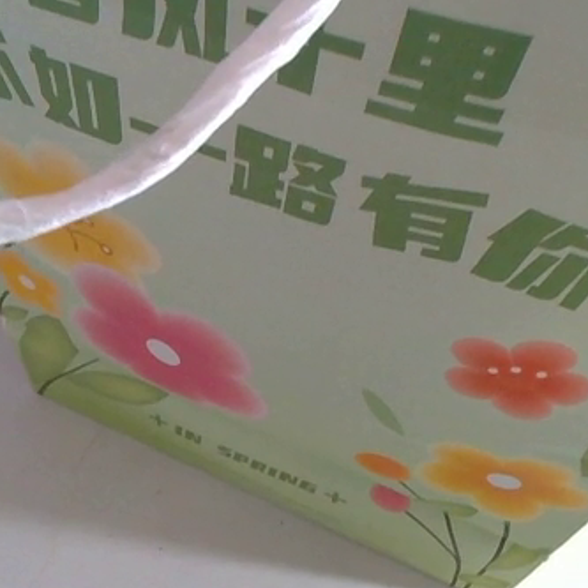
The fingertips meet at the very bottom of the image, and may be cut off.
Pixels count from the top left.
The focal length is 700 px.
1. Where do I need to move, side to side and up and down, to be pointing at the flowered bag at 504,232 (centimetres)? Answer in a sentence.
It needs 4 centimetres right and 3 centimetres up.
2. Teleop check — nudging the hand 2 centimetres forward, would it still be short of the flowered bag at 504,232?
yes
